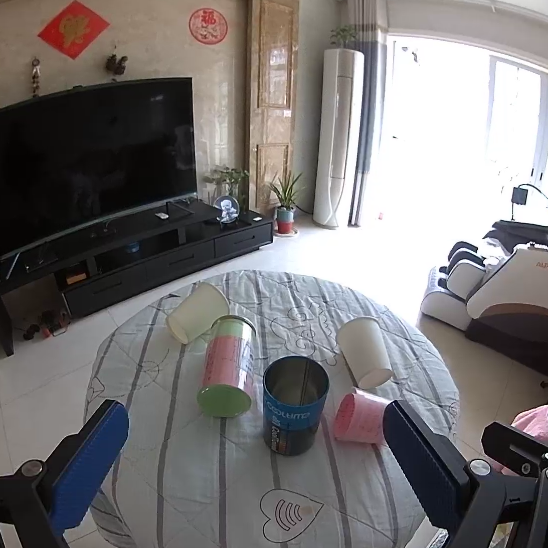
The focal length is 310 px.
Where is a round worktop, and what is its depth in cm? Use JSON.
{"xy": [209, 509], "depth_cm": 27.8}
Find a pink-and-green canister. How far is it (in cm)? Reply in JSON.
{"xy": [226, 369], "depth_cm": 36.4}
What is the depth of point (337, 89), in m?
2.05
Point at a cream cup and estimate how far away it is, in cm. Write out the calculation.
Location: (196, 312)
Edge pixels: (172, 335), (220, 291)
Size in pixels = √((220 − 172)² + (335 − 291)²) = 65 px
Physical size ≈ 10.4 cm
Distance from the camera = focal length × physical size ÷ size in pixels = 310 × 10.4 ÷ 65 = 49.6 cm
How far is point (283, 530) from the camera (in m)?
0.26
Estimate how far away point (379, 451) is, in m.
0.33
